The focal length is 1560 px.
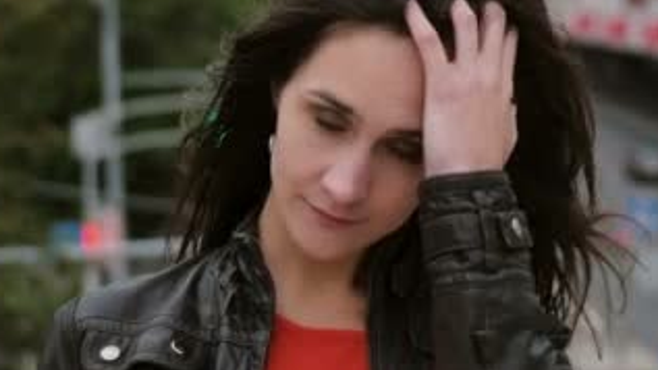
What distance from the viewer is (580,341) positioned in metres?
23.8

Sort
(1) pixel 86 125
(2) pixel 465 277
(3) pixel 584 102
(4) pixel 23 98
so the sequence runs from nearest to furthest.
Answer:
(2) pixel 465 277 < (3) pixel 584 102 < (1) pixel 86 125 < (4) pixel 23 98

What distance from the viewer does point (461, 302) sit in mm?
2357

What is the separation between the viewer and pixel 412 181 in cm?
257

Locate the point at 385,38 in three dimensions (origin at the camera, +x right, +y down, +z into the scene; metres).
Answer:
(0.09, -0.24, 2.50)

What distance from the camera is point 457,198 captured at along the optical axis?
7.93 feet

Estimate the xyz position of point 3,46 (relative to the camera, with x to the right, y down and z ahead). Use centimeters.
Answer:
(-1069, -453, 5128)

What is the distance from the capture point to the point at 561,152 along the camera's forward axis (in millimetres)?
2827

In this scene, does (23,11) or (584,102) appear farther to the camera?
(23,11)

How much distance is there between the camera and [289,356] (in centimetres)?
258

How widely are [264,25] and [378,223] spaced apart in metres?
0.39

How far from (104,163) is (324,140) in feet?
171

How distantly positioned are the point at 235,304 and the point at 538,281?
0.60 m

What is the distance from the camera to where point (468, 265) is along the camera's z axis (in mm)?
2381

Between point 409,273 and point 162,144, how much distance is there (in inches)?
1701

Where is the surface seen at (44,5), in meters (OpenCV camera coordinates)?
(-9.22, -5.83, 50.62)

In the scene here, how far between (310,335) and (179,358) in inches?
9.4

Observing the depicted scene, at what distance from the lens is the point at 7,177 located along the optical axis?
778 inches

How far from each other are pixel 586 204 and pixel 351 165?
657 millimetres

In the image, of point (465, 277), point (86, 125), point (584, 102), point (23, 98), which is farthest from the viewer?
point (23, 98)

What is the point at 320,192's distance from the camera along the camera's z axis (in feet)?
8.36

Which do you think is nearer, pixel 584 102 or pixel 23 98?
pixel 584 102

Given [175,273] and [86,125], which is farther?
[86,125]
